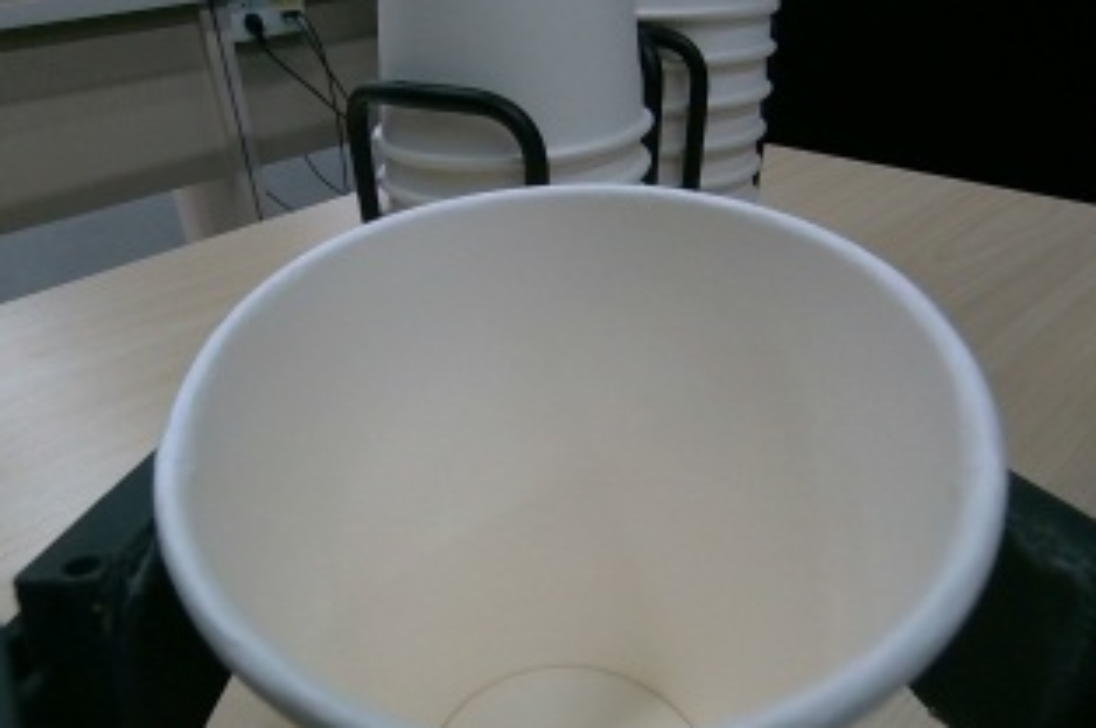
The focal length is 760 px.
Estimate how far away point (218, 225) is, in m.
1.569
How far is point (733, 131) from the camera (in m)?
0.284
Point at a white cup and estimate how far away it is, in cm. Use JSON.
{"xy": [579, 463], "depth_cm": 12.1}
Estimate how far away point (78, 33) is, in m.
1.291
